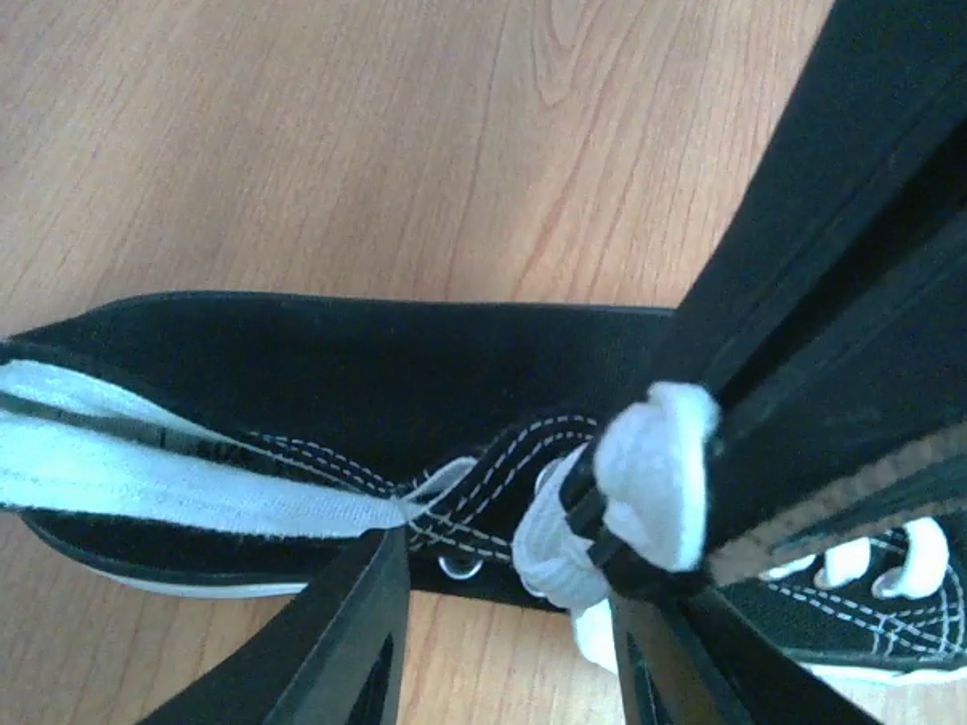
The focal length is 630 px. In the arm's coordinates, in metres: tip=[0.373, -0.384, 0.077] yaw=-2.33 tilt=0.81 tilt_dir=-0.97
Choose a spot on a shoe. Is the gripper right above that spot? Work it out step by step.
Shoe: at (201, 445)
Going straight down, the gripper lands at: (511, 569)
Gap right in the picture ~ -0.053 m
Gap up in the picture ~ 0.020 m
Picture right, in the arm's axes = (cos(yaw), sin(yaw)) = (cos(-2.33), sin(-2.33)) = (-0.688, -0.725)
Picture up, in the arm's axes = (-sin(yaw), cos(yaw)) = (0.725, -0.688)
Move = gap right * picture right + gap up * picture up = -0.053 * (-0.688, -0.725) + 0.020 * (0.725, -0.688) = (0.051, 0.025) m
New position = tip + move = (0.373, -0.384) + (0.051, 0.025) = (0.424, -0.359) m
Distance to move = sqrt(0.051**2 + 0.025**2) = 0.057 m
Lined up (within 0.02 m)? 0.057 >= 0.02, so no
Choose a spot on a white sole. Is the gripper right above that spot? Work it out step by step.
White sole: at (177, 589)
Going straight down, the gripper lands at: (511, 569)
Gap right in the picture ~ -0.057 m
Gap up in the picture ~ -0.003 m
Picture right, in the arm's axes = (cos(yaw), sin(yaw)) = (cos(-2.33), sin(-2.33)) = (-0.688, -0.725)
Picture up, in the arm's axes = (-sin(yaw), cos(yaw)) = (0.725, -0.688)
Move = gap right * picture right + gap up * picture up = -0.057 * (-0.688, -0.725) + (-0.003) * (0.725, -0.688) = (0.037, 0.043) m
New position = tip + move = (0.373, -0.384) + (0.037, 0.043) = (0.410, -0.341) m
Distance to move = sqrt(0.037**2 + 0.043**2) = 0.057 m
Lined up (within 0.02 m)? 0.057 >= 0.02, so no
